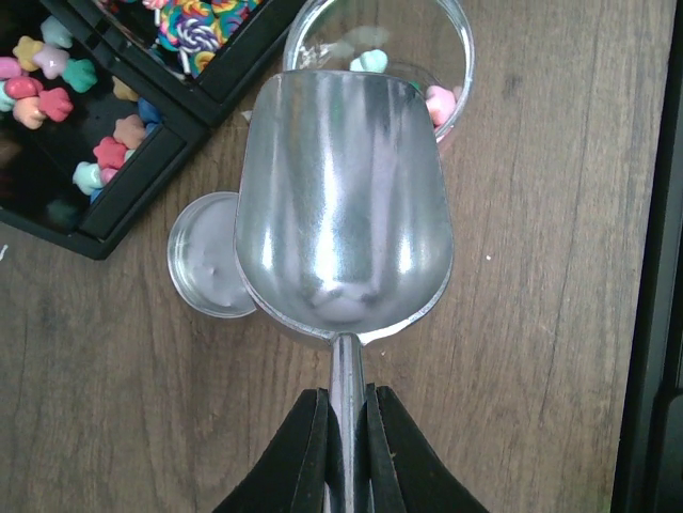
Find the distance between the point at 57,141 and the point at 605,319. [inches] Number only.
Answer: 16.1
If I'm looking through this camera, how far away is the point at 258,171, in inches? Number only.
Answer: 4.2
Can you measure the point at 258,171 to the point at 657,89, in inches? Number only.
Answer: 10.4
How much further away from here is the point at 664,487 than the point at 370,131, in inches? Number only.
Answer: 5.9
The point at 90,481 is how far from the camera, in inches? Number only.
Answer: 13.0
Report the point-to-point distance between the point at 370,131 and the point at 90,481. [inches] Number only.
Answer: 14.7
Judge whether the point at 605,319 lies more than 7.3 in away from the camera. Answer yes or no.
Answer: Yes
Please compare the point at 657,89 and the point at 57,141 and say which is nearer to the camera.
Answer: point at 657,89
